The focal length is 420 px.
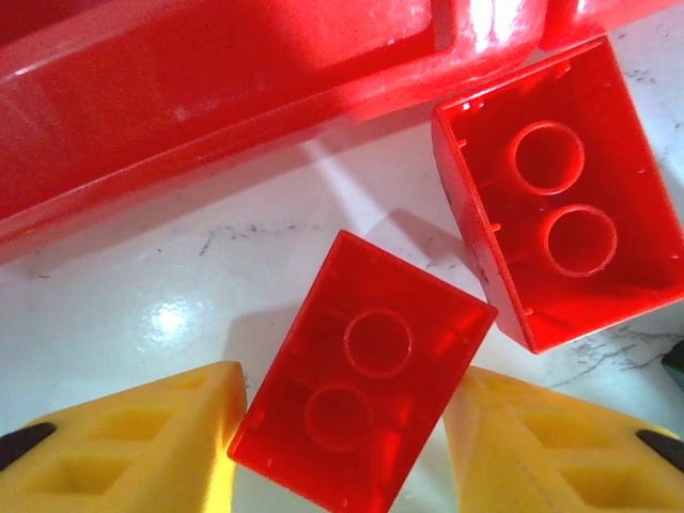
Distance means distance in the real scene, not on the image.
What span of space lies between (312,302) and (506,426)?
37 millimetres

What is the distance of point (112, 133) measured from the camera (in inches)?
2.49

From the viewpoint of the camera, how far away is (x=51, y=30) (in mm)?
54

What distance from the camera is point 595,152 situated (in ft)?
0.246

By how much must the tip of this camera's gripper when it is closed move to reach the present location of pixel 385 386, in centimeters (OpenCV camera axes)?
(0.7, -0.6, -1.9)

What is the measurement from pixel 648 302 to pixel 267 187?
8.0 centimetres

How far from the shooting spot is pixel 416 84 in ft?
0.218

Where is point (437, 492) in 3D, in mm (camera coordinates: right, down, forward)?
(23, 57, 100)

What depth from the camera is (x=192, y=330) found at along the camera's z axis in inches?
4.00

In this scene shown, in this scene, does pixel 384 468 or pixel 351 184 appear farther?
pixel 351 184

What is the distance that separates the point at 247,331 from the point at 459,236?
5.5 cm

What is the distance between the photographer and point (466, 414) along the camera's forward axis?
0.079 meters

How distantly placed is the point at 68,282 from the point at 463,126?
9.8cm

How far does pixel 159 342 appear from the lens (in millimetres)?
102

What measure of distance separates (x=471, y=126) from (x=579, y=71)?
2.1 cm

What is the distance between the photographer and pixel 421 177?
97 millimetres

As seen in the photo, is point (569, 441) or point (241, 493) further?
point (241, 493)

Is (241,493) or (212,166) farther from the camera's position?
(241,493)

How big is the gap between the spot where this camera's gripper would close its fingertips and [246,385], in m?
0.025

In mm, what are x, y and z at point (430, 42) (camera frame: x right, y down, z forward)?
(13, -32, 62)

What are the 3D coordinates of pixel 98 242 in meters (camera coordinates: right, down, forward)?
(-0.059, -0.003, 0.102)

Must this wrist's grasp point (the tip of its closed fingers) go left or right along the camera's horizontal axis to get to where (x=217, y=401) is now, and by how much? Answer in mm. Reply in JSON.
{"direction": "left", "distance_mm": 24}

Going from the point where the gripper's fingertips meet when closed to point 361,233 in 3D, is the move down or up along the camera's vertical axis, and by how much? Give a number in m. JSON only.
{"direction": "up", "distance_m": 0.035}

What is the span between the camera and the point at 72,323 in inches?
4.06
